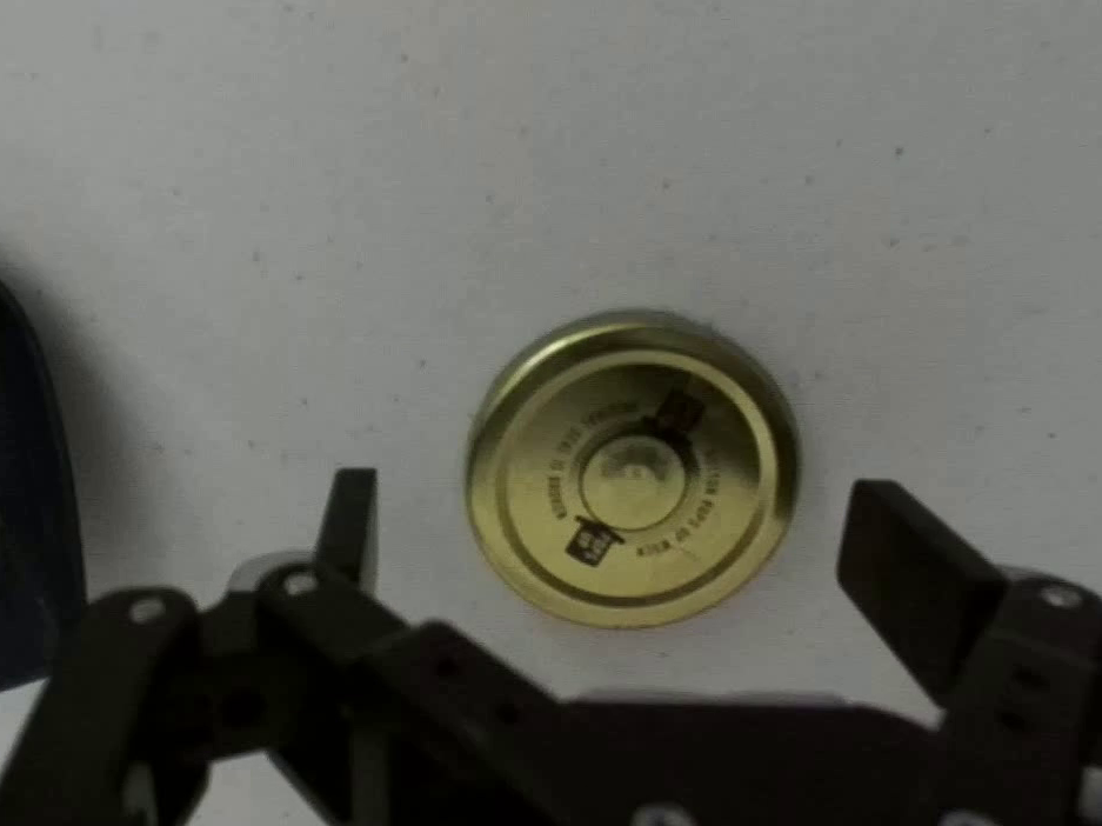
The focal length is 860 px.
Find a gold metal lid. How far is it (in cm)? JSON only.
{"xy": [632, 463], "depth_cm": 16.6}
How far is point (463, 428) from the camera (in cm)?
17.5
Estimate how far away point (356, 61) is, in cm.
15.3
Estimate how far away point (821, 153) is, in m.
0.157
